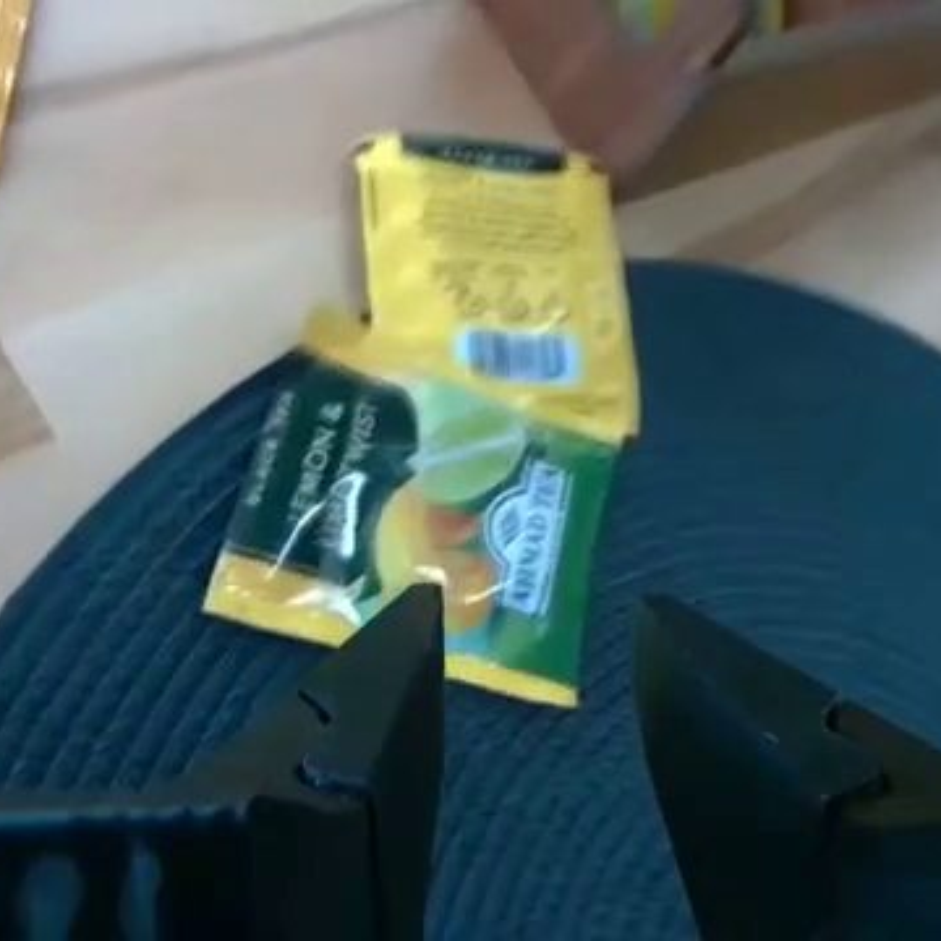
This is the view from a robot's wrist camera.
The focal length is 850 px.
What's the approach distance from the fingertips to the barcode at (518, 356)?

Approx. 3.7 inches.

